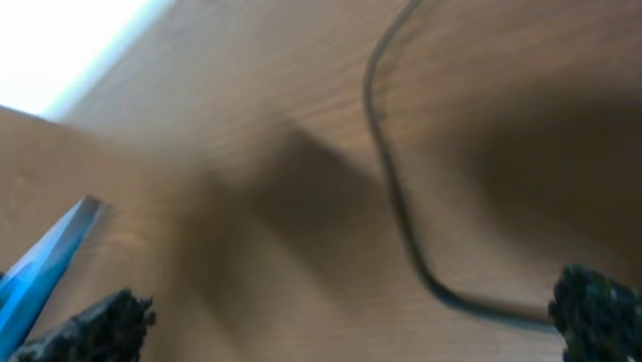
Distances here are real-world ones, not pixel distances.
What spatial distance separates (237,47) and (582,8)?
0.277 metres

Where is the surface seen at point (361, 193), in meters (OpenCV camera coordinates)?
(0.023, 0.007, 0.241)

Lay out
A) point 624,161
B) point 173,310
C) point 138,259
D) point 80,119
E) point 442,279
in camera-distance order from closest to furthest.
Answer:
point 624,161 → point 442,279 → point 173,310 → point 138,259 → point 80,119

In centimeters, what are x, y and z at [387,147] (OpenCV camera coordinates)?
(3.8, -1.9, 23.5)

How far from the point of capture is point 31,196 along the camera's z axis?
2.331 feet

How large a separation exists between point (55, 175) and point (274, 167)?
0.516m

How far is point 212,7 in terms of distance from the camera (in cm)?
42.6

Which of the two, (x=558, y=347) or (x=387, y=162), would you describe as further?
(x=387, y=162)

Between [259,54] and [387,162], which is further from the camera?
[259,54]

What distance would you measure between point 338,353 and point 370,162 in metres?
0.107

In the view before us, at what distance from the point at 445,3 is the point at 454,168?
0.100 m

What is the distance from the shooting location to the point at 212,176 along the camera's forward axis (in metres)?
0.351

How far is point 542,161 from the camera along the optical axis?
0.178 metres

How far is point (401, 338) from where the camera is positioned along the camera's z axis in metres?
0.203

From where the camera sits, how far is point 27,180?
2.481ft

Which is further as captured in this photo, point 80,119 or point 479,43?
point 80,119

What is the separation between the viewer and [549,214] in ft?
0.561

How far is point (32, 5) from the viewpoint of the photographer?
1.865ft

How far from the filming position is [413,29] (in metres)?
0.242

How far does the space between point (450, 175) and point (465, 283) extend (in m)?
0.053

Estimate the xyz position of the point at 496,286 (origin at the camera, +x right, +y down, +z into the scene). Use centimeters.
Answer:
(7.6, 4.6, 17.9)

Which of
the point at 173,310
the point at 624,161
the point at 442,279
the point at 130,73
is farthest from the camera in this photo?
the point at 130,73

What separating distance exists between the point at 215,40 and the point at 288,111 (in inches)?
6.08
